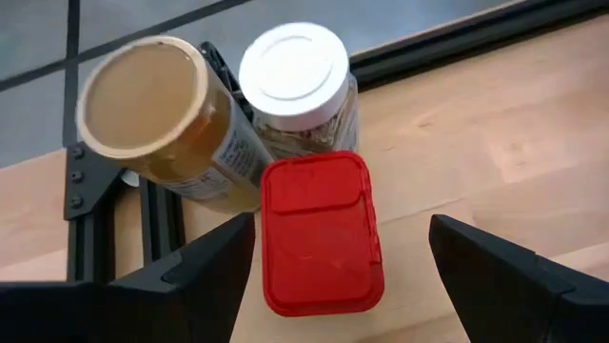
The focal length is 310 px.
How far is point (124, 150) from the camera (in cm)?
11.8
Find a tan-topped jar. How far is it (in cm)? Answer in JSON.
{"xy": [156, 113], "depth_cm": 12.5}
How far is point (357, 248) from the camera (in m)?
0.12
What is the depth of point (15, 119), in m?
1.52
